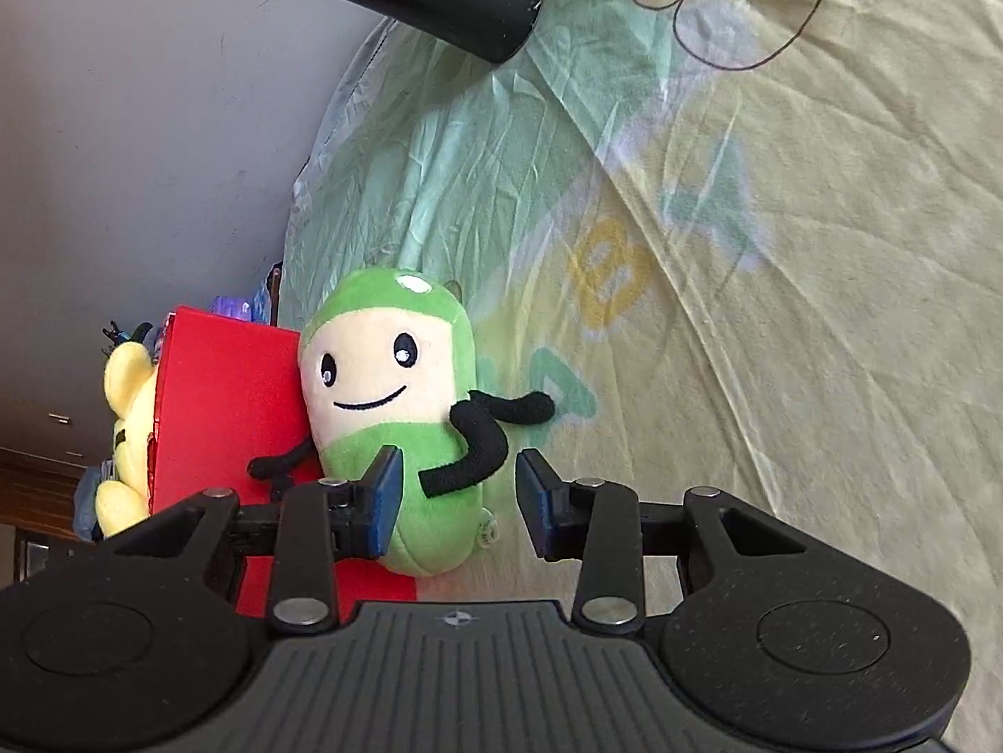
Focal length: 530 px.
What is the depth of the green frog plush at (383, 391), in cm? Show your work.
Actual size ≈ 10.0 cm
Edges: (314, 317), (481, 497)
Size in the image = sqrt((481 - 314)^2 + (497 - 317)^2) = 246 px
Distance from the camera = focal length * actual size / size in the image = 530 * 10.0 / 246 = 21.5 cm
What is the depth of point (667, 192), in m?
0.160
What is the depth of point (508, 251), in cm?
23.1
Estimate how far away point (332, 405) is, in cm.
19.5
